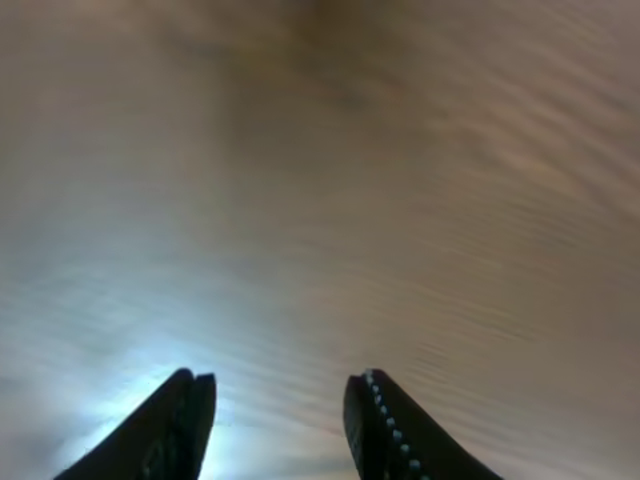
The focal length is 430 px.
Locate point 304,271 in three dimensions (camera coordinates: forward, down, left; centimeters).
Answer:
(23.4, 1.7, 0.9)

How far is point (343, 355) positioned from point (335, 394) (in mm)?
24

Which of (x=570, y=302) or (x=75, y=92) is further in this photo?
(x=570, y=302)

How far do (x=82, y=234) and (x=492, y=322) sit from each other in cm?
23.7

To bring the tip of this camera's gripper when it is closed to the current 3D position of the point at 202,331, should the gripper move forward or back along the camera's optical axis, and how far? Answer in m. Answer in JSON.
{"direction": "forward", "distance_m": 0.128}

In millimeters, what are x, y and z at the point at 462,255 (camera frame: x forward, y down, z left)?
(259, 9, -81)

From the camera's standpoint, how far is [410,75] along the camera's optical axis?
0.766ft

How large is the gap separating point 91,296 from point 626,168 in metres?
0.32

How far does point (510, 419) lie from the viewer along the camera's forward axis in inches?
11.33

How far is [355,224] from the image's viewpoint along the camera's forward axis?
23.8cm

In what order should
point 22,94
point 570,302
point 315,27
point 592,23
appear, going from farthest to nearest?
point 570,302, point 592,23, point 315,27, point 22,94

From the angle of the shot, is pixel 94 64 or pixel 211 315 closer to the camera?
pixel 94 64

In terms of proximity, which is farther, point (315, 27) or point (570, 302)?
point (570, 302)

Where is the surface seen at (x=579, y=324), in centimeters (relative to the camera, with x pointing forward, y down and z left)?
(29.1, 5.4, -16.5)

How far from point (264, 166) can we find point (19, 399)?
0.558 ft

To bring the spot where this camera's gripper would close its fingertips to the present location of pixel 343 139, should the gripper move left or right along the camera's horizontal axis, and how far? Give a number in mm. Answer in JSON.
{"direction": "right", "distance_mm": 21}

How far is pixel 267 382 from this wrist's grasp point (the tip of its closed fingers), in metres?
0.15

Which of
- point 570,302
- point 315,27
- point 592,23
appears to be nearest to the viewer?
point 315,27

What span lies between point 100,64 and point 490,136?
0.678 feet

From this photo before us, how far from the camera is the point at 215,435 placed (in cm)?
23.3

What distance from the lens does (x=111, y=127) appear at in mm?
196

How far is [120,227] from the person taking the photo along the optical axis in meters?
0.20

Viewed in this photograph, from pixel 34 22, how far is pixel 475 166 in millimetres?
232

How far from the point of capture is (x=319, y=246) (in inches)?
9.20

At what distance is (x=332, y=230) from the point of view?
23.5 cm

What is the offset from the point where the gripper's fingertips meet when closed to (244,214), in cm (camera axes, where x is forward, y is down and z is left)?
(12.5, -4.7, 2.9)

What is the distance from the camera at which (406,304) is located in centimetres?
25.4
